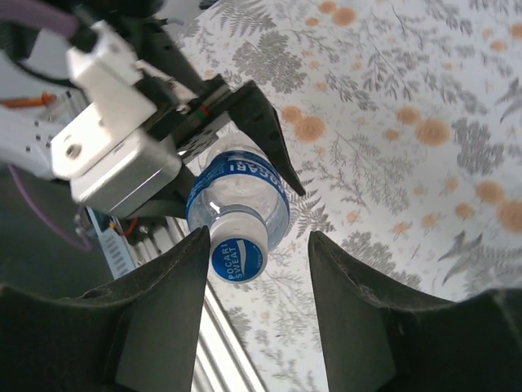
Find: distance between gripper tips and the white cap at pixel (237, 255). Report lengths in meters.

0.013m

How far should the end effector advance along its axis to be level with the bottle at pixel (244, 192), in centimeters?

3.5cm

